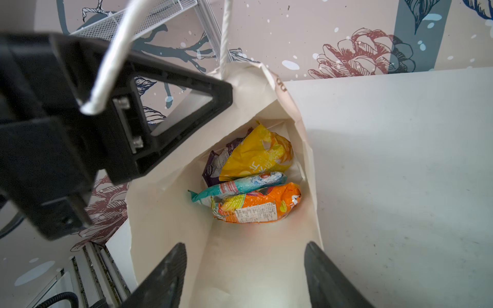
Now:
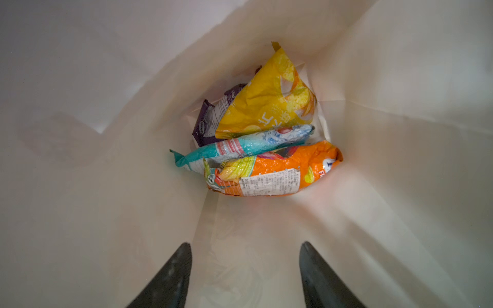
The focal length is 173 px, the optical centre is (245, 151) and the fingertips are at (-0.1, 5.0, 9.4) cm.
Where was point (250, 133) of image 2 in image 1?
[243, 176]
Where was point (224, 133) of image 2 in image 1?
[225, 177]
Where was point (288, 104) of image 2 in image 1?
[270, 155]
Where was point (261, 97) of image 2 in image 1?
[250, 151]
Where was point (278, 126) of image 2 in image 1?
[262, 171]
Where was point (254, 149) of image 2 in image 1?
[245, 189]
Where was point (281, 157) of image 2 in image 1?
[262, 194]
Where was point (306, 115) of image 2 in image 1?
[285, 162]
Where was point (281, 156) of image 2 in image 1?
[262, 194]
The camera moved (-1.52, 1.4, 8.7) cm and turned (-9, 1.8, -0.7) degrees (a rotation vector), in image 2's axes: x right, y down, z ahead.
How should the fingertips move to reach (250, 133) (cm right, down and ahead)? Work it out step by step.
In image 1: (243, 176)
Lens distortion: small, but non-square pixels can throw off triangulation
Estimated depth ≈ 22.3 cm
Right of the camera = (x − centre x) × depth / focal length = (250 − 245) × 22.3 / 173 = 0.6 cm
Down from the camera = (y − centre y) × depth / focal length = (133 − 151) × 22.3 / 173 = -2.3 cm
From the fingertips = (right, down, depth) − fingertips = (0.6, -2.3, 22.3) − (-0.1, 5.0, 9.4) = (0.7, -7.3, 12.9) cm
If I closed now, would that point be between the fingertips? no
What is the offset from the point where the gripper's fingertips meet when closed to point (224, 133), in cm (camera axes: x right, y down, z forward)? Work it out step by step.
In image 1: (225, 177)
Lens distortion: small, but non-square pixels can throw off triangulation
Estimated depth ≈ 22.5 cm
Right of the camera ≈ -2.8 cm
Down from the camera ≈ -2.1 cm
From the fingertips = (right, down, depth) − fingertips = (-2.8, -2.1, 22.5) − (-0.1, 5.0, 9.4) = (-2.7, -7.1, 13.1) cm
If I closed now, would that point be between the fingertips? no
